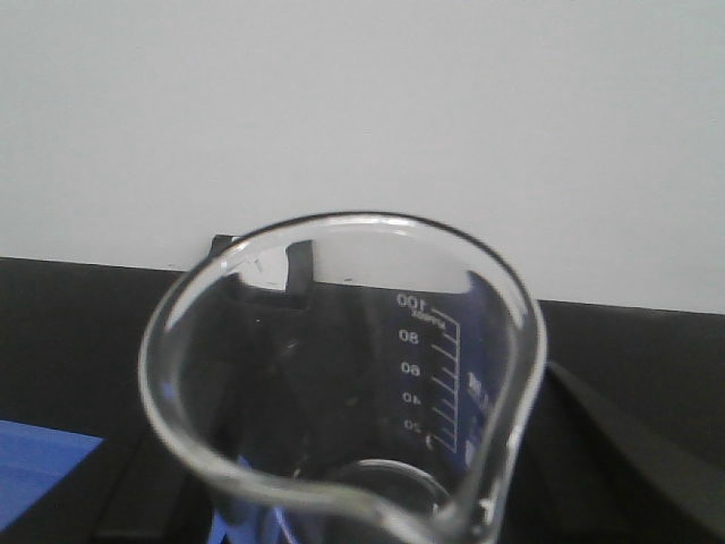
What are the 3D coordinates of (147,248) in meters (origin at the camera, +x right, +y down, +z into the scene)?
(-0.329, -0.008, 0.865)

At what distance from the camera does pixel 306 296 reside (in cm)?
14.0

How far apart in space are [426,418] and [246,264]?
0.054m

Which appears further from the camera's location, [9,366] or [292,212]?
[292,212]

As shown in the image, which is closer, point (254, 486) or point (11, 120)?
point (254, 486)

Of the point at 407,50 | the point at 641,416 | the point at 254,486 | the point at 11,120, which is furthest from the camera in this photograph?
the point at 11,120

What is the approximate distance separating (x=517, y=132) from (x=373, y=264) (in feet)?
2.242

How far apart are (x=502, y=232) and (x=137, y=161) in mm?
537

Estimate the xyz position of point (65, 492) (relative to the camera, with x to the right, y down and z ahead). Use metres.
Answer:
(-0.040, 0.032, 0.076)

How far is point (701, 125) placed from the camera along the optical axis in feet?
2.428

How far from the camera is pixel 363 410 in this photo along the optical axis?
13.5 centimetres

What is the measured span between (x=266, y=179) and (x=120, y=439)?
2.422ft

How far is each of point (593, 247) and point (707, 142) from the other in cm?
19.8

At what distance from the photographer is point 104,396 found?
23.69 inches

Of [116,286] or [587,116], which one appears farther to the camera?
[116,286]

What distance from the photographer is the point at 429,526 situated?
0.071 m

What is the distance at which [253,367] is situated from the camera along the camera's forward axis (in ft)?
0.392

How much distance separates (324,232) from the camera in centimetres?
11.8

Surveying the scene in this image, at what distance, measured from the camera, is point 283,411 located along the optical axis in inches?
4.89

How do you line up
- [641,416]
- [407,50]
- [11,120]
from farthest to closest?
[11,120], [407,50], [641,416]

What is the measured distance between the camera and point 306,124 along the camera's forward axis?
0.770m

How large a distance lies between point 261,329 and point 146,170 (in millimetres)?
760

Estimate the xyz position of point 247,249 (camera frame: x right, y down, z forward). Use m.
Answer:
(-0.024, -0.001, 0.119)
